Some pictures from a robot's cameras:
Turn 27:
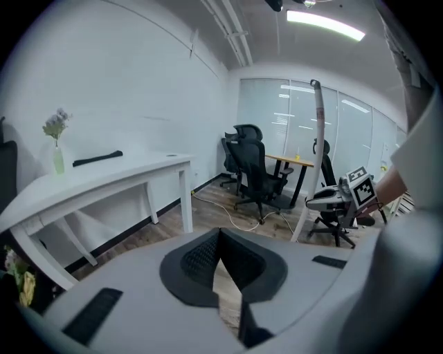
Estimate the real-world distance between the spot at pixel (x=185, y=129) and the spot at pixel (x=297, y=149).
Roughly 6.9 ft
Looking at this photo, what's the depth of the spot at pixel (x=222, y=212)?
Roughly 4.3 ft
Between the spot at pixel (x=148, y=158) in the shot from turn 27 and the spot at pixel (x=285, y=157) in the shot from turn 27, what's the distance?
Roughly 4.9 ft
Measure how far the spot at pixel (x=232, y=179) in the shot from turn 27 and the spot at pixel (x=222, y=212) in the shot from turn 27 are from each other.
Roughly 3.3 ft
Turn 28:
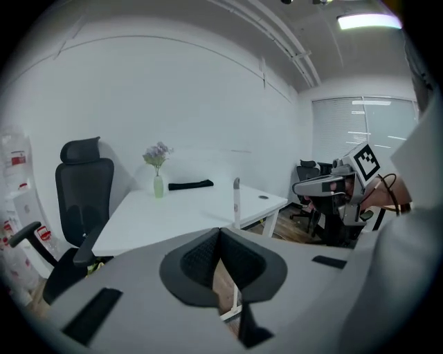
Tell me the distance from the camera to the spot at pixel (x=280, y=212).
Roughly 6.2 ft
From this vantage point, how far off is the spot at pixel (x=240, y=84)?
Roughly 2.9 ft
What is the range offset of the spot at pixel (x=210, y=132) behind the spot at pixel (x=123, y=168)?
Roughly 0.9 ft
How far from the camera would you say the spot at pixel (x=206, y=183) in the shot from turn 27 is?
Roughly 6.6 ft
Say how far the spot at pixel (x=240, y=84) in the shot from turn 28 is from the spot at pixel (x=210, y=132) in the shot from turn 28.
Roughly 2.3 ft
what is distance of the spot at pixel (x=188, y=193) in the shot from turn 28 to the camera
Roughly 2.2 ft
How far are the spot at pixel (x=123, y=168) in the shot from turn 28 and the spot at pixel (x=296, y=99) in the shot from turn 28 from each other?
Roughly 9.4 ft
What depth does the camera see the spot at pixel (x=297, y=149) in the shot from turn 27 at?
Roughly 5.9 ft
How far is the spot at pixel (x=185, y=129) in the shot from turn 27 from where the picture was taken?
Roughly 4.0 ft
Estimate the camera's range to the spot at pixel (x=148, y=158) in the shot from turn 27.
Roughly 1.6 ft
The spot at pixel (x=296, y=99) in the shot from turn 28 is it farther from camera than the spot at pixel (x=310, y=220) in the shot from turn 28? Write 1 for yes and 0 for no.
1
